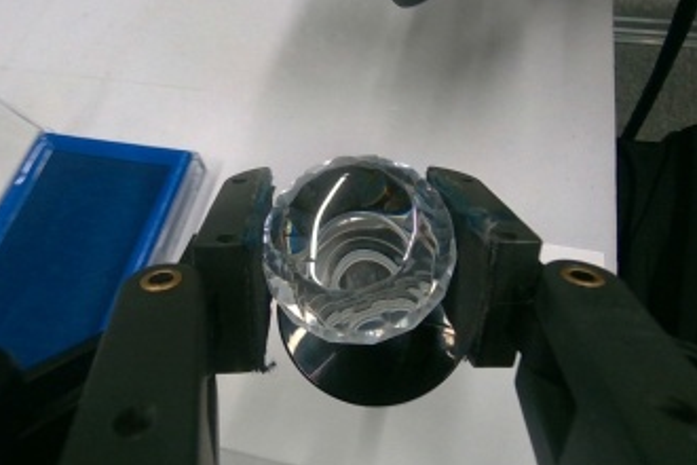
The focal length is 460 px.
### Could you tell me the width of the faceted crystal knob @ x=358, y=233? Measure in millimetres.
Probably around 37 mm.

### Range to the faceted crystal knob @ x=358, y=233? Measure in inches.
It's about 3.5 in away.

